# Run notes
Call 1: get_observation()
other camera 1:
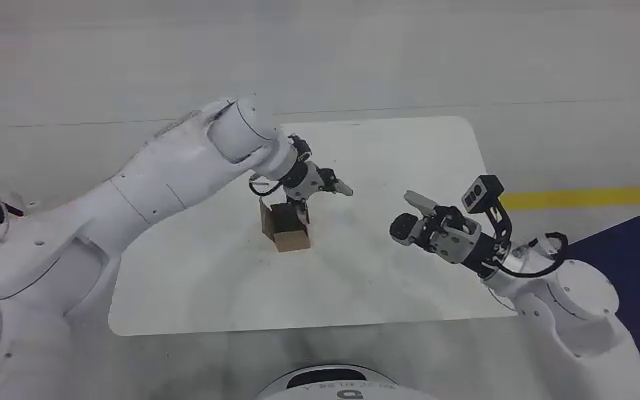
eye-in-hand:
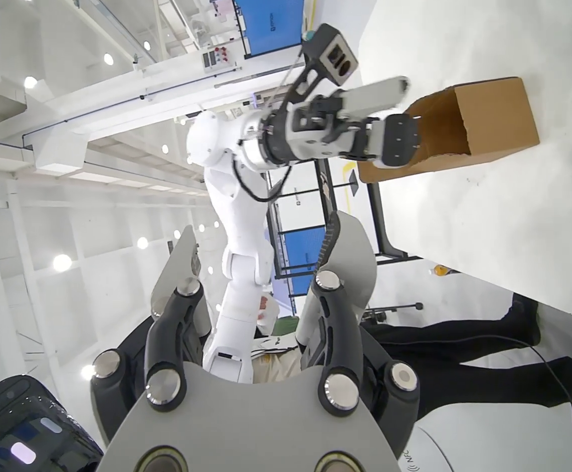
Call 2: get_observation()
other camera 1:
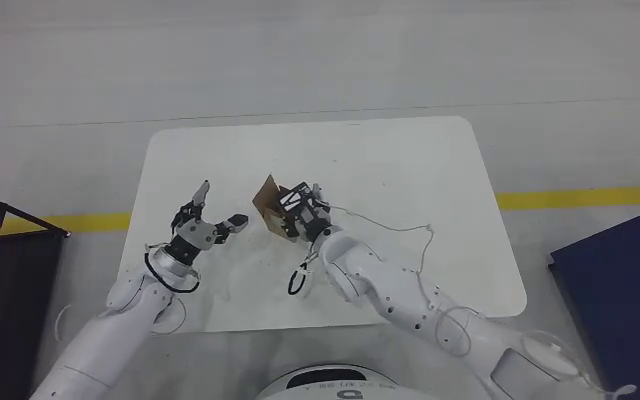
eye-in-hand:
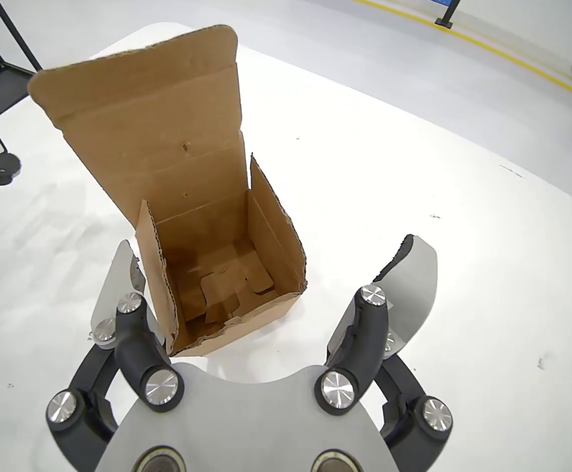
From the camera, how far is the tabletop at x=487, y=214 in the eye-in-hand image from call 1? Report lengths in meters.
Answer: 0.37 m
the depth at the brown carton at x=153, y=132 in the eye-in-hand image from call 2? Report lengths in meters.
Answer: 0.12 m
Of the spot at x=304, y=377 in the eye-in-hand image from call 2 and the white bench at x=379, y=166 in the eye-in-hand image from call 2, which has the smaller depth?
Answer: The spot at x=304, y=377 in the eye-in-hand image from call 2
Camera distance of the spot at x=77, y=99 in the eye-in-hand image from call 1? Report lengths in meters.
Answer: 3.04 m
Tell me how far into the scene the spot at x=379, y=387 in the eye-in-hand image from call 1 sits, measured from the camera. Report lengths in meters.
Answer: 0.08 m
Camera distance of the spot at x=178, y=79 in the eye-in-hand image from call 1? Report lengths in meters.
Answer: 3.38 m
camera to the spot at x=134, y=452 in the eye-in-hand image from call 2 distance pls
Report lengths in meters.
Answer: 0.05 m
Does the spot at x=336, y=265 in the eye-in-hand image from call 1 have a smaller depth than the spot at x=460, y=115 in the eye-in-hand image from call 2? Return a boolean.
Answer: True
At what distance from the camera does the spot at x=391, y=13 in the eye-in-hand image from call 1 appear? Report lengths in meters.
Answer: 0.47 m
